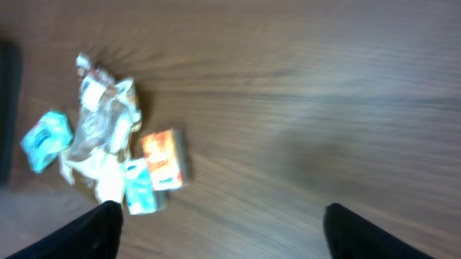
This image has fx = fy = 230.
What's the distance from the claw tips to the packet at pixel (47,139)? 438 millimeters
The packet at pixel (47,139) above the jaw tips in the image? yes
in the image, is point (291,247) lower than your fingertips yes
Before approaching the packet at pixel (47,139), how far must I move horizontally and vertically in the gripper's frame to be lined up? 316 millimeters to the left, 112 millimeters down
